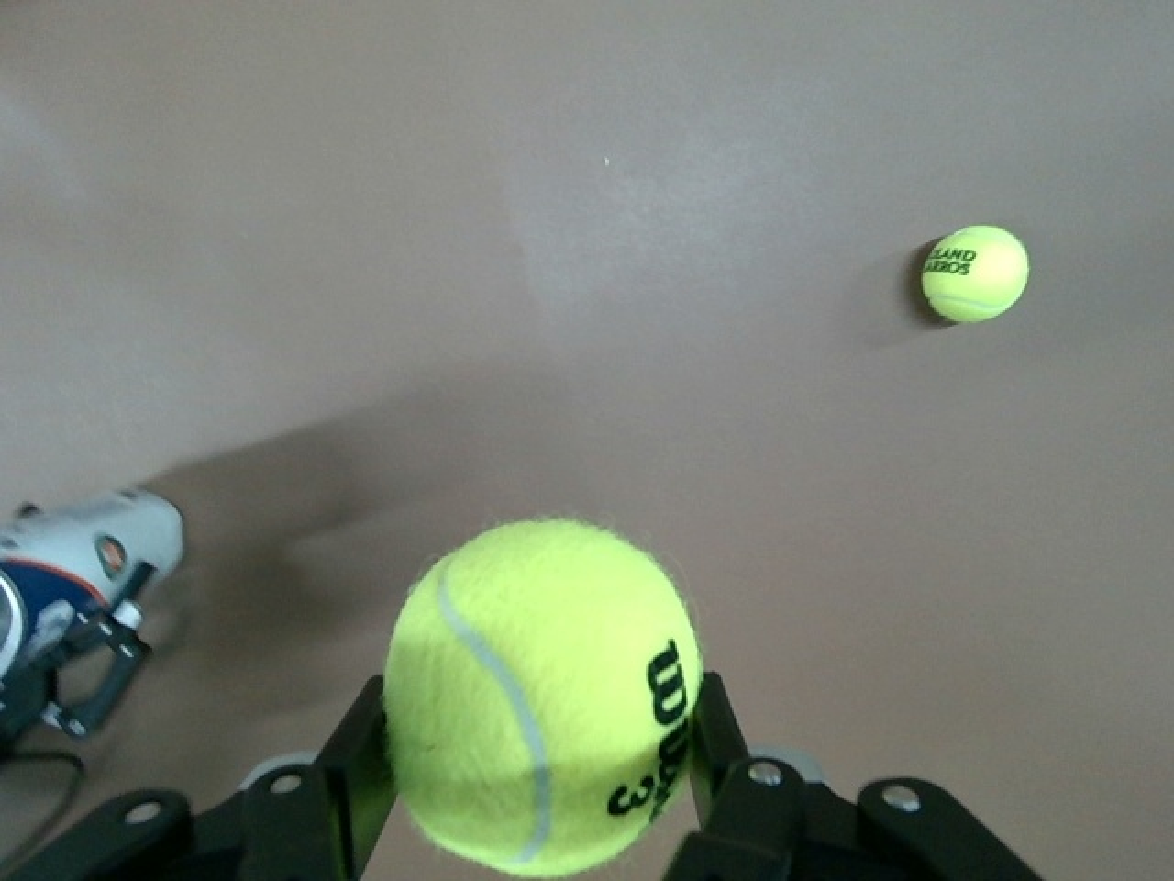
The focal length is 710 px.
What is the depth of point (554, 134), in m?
0.503
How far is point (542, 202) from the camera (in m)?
0.511
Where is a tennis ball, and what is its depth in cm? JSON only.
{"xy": [543, 678], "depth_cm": 11.7}
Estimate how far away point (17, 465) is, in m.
0.518
